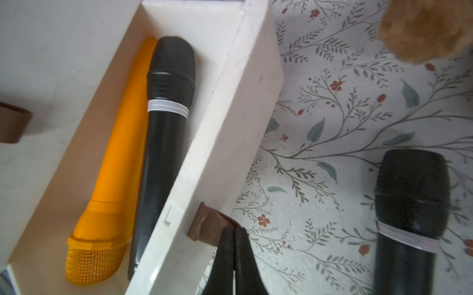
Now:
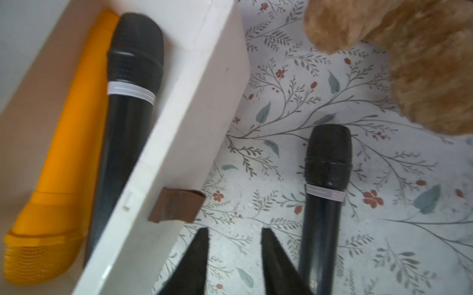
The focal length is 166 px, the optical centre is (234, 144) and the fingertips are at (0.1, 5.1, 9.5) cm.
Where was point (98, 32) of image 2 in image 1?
[141, 57]
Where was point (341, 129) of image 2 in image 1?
[433, 157]
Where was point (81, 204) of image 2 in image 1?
[125, 213]
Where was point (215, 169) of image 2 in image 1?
[260, 190]
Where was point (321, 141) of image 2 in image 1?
[402, 171]
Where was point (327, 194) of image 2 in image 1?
[413, 240]
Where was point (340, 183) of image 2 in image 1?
[433, 228]
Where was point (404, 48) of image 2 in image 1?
out of view
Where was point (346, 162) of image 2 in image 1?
[442, 201]
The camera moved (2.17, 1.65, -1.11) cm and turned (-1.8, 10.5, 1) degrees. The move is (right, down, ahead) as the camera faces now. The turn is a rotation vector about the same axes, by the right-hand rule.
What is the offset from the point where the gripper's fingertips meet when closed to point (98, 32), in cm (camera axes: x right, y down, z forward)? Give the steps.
In image 1: (141, 57)
Lens distortion: small
Without the rotation = (141, 57) rotated by (1.8, -10.5, -1) degrees = (92, 40)
Parallax in y = 40 - 32 = 8 px, too small to triangulate
Estimated depth ≈ 15.5 cm
Right of the camera ≈ -12.8 cm
Down from the camera ≈ -9.8 cm
From the fingertips = (right, down, depth) - fingertips = (-12.8, -9.8, 15.5) - (0.1, 5.1, 9.5) = (-12.9, -14.9, 6.0) cm
Would closing now pinch that exact spot? no
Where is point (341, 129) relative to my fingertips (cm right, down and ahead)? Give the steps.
In image 1: (433, 157)
Lens distortion: small
Without the rotation = (433, 157) rotated by (1.8, -10.5, -1) degrees = (372, 147)
Parallax in x = 372 - 341 = 31 px
Pixels from centre = 372 - 234 = 138 px
Depth = (focal length · move right - pixels from centre · move ahead) / parallax = (166 · 2.17 - 138 · (-1.11)) / 31 = (360.22 - (-153.18)) / 31 = 513.4 / 31 = 16.6 cm
Right of the camera = (x - centre x) · depth / focal length = (341 - 234) · 16.6 / 166 = 10.7 cm
Down from the camera = (y - centre y) · depth / focal length = (129 - 144) · 16.6 / 166 = -1.5 cm
From the fingertips = (right, down, depth) - fingertips = (10.7, -1.5, 16.6) - (0.1, 5.1, 9.5) = (10.6, -6.6, 7.1) cm
Would closing now pinch that exact spot? no
